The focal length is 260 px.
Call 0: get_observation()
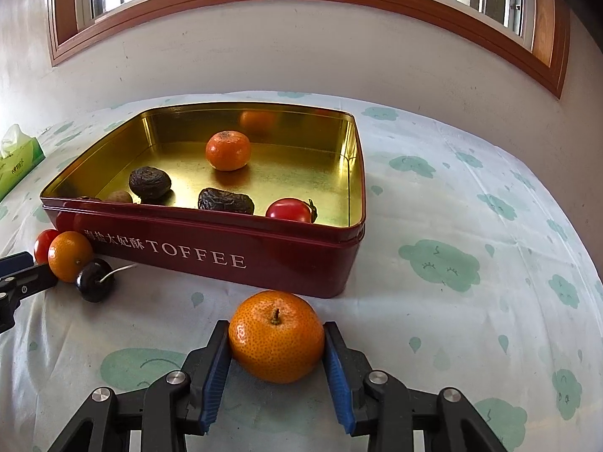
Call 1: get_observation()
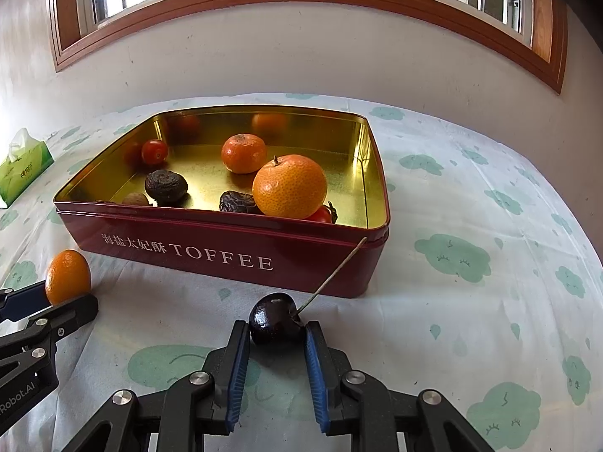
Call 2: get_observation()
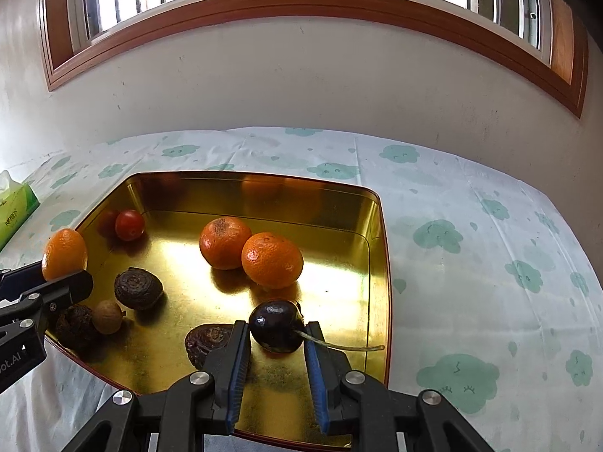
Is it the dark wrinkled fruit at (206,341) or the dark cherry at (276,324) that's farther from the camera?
The dark wrinkled fruit
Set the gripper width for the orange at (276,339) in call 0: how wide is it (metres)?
0.041 m
